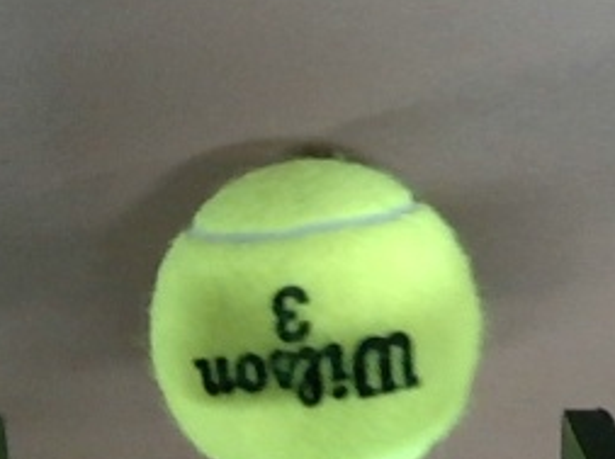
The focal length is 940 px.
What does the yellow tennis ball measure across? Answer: 6.6cm
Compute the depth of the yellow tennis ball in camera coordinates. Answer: 17.1cm
